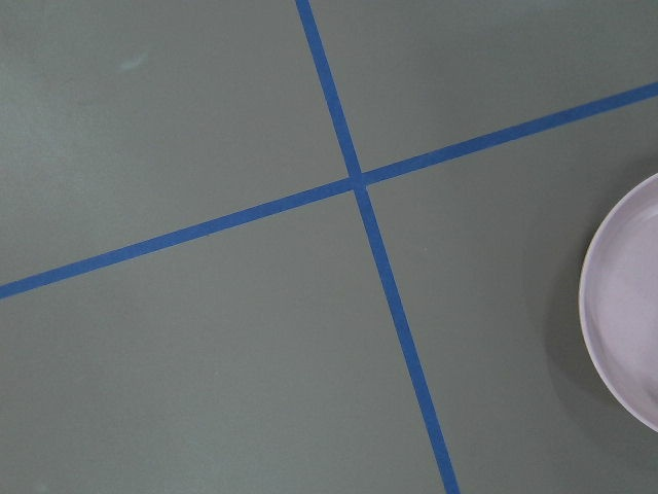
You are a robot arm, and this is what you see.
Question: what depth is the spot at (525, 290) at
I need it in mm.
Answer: The spot at (525, 290) appears at a camera distance of 355 mm.

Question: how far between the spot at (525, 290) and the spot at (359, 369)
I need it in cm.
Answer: The direct distance between the spot at (525, 290) and the spot at (359, 369) works out to 13.8 cm.

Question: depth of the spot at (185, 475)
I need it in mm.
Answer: Looking through the camera, the spot at (185, 475) is about 368 mm away.

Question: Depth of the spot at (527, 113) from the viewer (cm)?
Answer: In camera coordinates, the spot at (527, 113) has a depth of 35.8 cm.

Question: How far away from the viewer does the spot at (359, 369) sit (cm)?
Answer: From the viewpoint of this photo, the spot at (359, 369) is 36.1 cm away.

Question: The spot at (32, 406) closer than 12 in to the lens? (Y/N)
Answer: N

